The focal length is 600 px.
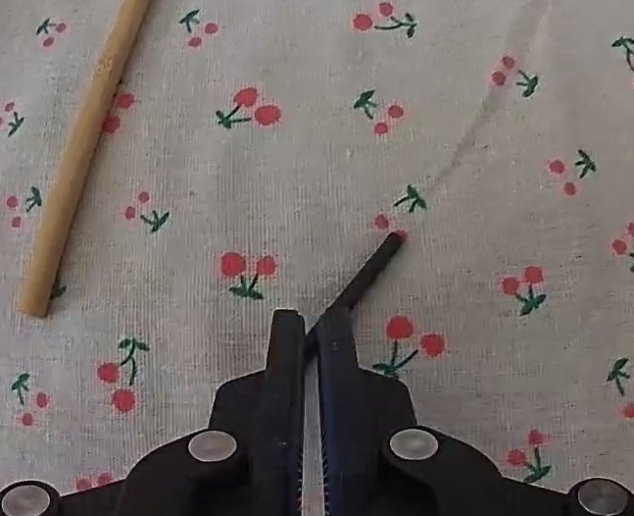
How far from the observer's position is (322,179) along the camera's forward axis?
149 millimetres

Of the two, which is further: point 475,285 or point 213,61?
point 213,61

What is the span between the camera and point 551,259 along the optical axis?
13.6cm

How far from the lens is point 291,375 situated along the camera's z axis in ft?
0.340

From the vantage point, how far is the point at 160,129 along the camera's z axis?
6.22 inches

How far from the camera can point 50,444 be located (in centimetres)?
14.0

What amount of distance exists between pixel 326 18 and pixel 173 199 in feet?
0.217

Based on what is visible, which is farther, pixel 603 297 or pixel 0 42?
pixel 0 42

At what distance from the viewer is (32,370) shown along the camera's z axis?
0.478 feet

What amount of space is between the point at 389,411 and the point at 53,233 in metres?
0.103

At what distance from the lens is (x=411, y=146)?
0.486 ft

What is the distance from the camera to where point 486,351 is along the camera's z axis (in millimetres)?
133

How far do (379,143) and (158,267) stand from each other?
6.4 cm

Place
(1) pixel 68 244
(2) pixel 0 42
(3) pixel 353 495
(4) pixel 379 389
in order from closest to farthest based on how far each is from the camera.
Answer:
(3) pixel 353 495 < (4) pixel 379 389 < (1) pixel 68 244 < (2) pixel 0 42

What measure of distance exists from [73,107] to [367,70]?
0.283 feet

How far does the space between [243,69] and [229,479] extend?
0.116 m

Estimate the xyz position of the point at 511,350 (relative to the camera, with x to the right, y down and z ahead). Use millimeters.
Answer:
(44, 22, 132)

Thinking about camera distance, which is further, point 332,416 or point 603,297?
point 603,297

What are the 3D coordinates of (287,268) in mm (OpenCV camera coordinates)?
(-7, 3, 145)

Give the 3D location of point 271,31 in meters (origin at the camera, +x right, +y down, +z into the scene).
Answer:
(-0.013, -0.063, 0.162)

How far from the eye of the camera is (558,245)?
0.447ft

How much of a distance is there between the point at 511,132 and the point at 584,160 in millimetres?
20

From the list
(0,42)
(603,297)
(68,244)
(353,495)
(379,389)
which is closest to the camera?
(353,495)
